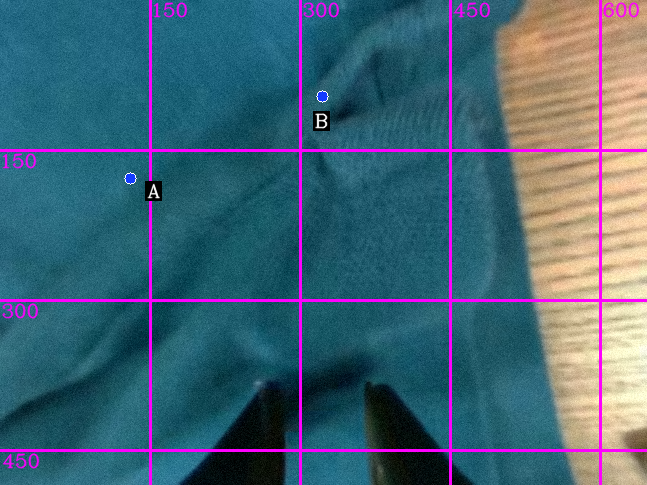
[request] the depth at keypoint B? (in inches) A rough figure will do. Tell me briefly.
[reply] 4 in from the camera.
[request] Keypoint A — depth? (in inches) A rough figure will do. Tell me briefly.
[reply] Its depth is about 4 in.
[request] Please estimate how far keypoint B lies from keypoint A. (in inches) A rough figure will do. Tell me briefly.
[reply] It comes to 2 in.
